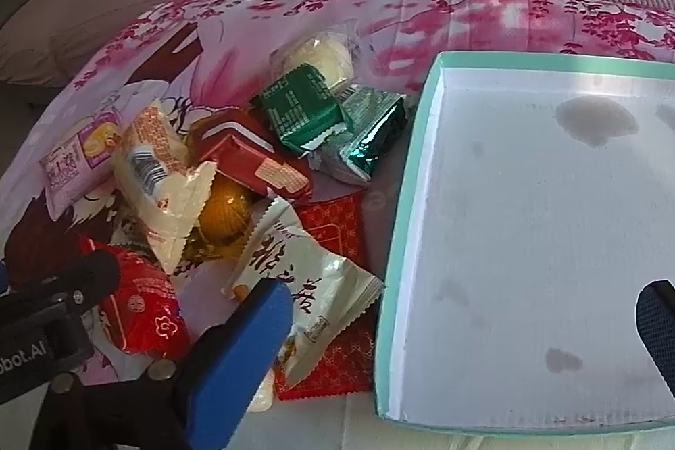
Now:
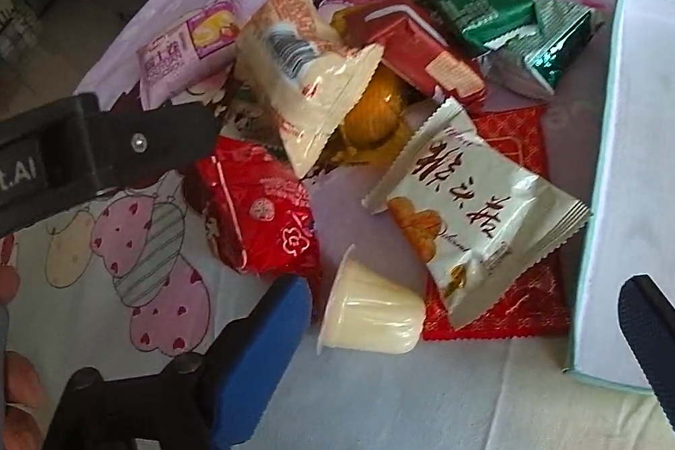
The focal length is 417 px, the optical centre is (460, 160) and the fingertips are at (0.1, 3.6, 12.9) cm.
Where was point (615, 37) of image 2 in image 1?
[421, 119]
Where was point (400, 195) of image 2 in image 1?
[241, 283]
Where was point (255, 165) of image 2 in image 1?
[129, 267]
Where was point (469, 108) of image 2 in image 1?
[297, 202]
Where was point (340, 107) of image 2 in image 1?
[189, 215]
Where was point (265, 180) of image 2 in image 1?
[137, 280]
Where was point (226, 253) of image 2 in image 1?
[116, 339]
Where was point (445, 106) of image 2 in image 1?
[274, 204]
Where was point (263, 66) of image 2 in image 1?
[130, 184]
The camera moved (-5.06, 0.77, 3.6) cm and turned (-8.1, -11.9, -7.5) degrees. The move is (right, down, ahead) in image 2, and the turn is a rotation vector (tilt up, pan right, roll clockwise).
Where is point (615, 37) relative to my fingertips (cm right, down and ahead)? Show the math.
Match in image 1: (421, 119)
Lens distortion: too large to triangulate
Estimated depth ≈ 20.1 cm
Right of the camera ≈ 8.1 cm
Down from the camera ≈ -6.4 cm
Offset = (right, down, depth) - fingertips = (8.1, -6.4, 20.1) - (0.1, 3.6, 12.9) = (8.0, -10.0, 7.2) cm
Between the fingers? no
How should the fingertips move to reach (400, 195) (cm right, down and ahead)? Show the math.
Match in image 1: (241, 283)
Lens distortion: too large to triangulate
Estimated depth ≈ 17.5 cm
Right of the camera = (x - centre x) · depth / focal length = (400 - 460) · 17.5 / 417 = -2.5 cm
Down from the camera = (y - centre y) · depth / focal length = (195 - 160) · 17.5 / 417 = 1.5 cm
Offset = (right, down, depth) - fingertips = (-2.5, 1.5, 17.5) - (0.1, 3.6, 12.9) = (-2.6, -2.1, 4.6) cm
Between the fingers? no
